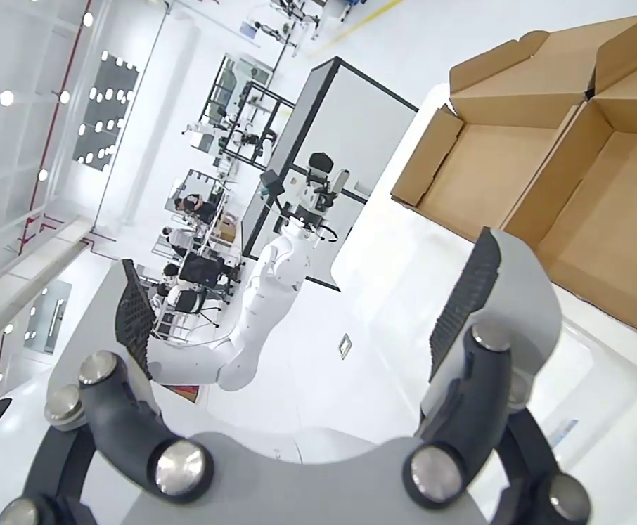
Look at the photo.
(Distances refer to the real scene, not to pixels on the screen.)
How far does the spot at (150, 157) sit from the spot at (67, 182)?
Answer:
~139.3 centimetres
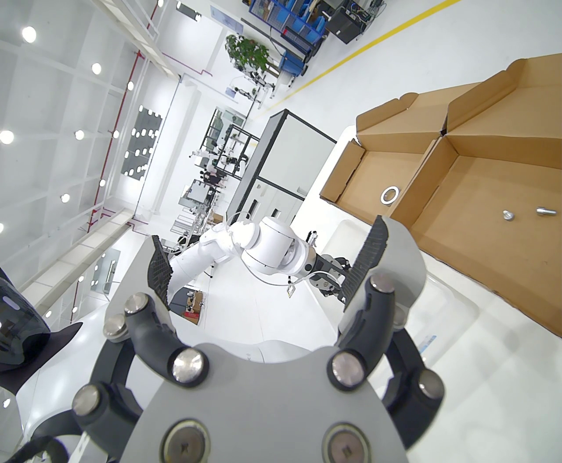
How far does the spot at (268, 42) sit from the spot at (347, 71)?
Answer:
~324.8 centimetres
